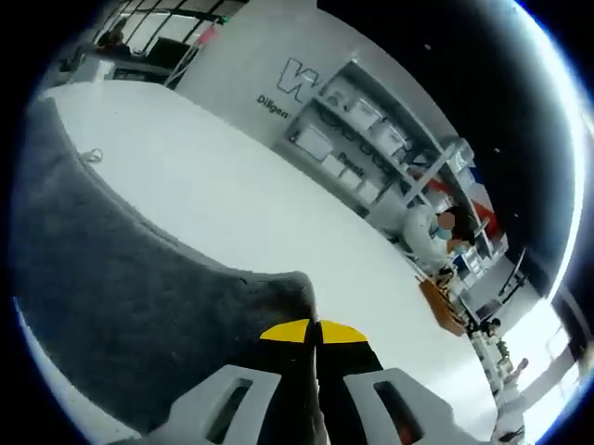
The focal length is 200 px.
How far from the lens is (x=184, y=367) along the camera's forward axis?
8.9cm

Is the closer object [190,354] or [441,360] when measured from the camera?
[190,354]

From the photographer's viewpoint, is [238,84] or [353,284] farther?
[238,84]

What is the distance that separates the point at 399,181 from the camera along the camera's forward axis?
8.258ft

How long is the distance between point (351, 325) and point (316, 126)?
2433 millimetres

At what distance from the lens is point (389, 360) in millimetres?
250

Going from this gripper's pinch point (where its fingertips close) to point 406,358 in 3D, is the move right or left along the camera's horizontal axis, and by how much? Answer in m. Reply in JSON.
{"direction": "right", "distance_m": 0.176}

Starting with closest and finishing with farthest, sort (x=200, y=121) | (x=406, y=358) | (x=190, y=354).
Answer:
(x=190, y=354), (x=406, y=358), (x=200, y=121)

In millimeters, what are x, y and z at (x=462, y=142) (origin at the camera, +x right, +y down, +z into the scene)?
(1976, -1134, 1728)

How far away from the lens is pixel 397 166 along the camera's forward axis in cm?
188.1

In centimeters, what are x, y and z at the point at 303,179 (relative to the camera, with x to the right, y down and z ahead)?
(-1.4, -20.4, 75.8)

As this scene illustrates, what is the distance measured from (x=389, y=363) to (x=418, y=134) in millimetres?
2545

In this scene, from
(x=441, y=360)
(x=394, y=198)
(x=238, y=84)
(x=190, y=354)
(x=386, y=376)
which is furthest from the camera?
(x=238, y=84)

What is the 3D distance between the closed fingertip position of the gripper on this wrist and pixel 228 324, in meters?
0.079

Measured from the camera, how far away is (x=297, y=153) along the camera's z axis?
1.902 meters

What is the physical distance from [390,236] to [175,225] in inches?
50.29

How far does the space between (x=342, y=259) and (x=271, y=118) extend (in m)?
2.331

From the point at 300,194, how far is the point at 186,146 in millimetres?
350

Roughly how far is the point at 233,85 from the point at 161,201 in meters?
2.528

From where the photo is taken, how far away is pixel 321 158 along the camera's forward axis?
6.852 ft

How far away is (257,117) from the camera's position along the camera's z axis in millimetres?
2122

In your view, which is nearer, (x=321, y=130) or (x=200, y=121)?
(x=200, y=121)

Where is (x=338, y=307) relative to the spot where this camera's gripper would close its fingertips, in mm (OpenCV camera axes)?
(35, 61, 153)

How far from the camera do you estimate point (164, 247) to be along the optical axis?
0.148 meters

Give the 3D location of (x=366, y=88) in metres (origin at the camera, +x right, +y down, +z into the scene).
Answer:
(0.698, -1.705, 1.817)

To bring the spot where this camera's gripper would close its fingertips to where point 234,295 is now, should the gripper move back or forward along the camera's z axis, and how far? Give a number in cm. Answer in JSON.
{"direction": "forward", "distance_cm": 3.3}

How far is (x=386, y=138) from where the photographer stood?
173.4 centimetres
